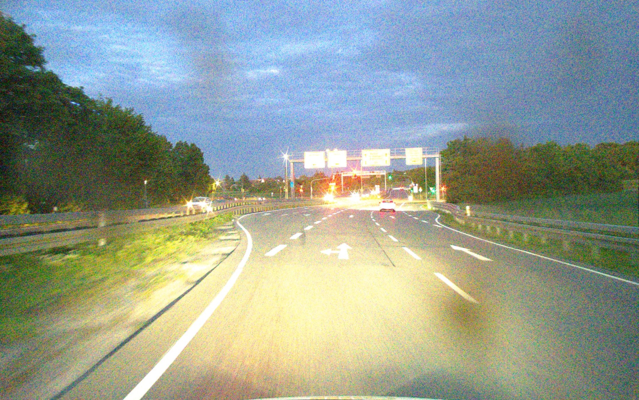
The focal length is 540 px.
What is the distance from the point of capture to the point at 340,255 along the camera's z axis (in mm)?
14321

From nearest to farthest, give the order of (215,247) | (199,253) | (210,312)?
(210,312)
(199,253)
(215,247)

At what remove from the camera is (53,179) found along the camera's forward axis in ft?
124

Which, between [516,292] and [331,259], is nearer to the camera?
[516,292]

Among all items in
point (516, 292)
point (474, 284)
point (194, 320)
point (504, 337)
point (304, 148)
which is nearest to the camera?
point (504, 337)

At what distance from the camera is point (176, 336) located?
19.3 feet

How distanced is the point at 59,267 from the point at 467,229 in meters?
21.8

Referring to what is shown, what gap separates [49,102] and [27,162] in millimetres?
5284

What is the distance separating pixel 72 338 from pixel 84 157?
37.8 meters

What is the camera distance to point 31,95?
31.2 meters

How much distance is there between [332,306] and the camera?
7557mm

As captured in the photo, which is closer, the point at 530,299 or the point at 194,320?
the point at 194,320

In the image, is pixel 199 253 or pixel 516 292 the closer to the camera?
pixel 516 292

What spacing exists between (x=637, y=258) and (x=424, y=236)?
391 inches

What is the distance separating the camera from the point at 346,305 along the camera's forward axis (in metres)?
7.70

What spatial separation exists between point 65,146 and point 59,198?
13.0 ft

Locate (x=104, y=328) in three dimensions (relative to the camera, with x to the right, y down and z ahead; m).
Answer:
(-2.69, 1.53, 6.55)

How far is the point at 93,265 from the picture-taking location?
1127 cm

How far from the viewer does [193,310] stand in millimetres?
7179

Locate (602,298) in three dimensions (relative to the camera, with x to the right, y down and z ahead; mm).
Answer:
(4324, 1510, 8352)

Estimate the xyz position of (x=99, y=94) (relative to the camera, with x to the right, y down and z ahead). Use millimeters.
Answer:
(-20676, -8901, 49367)

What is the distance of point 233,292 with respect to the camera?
8.59 m

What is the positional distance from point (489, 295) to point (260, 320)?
12.8 ft
